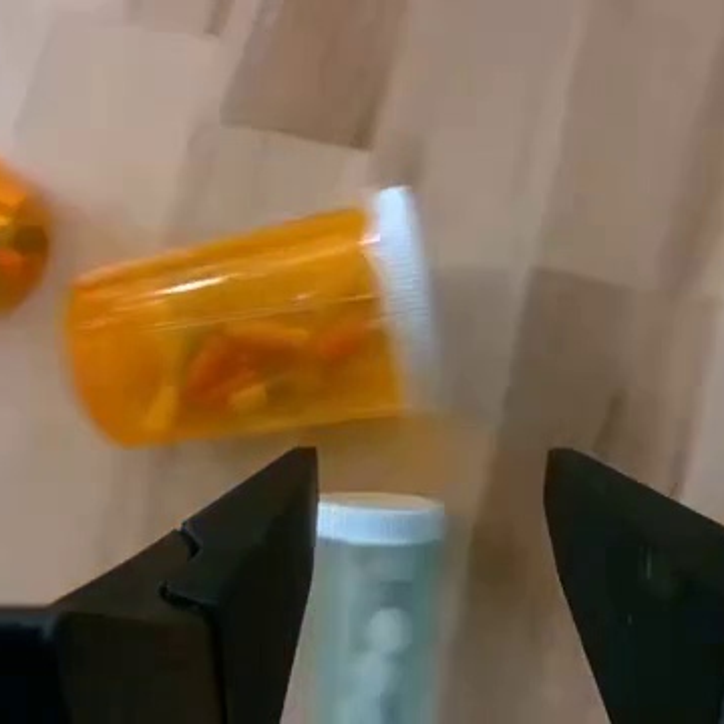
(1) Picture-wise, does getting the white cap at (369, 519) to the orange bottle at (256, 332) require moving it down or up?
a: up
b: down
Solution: a
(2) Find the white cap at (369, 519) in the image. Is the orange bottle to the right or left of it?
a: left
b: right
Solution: a
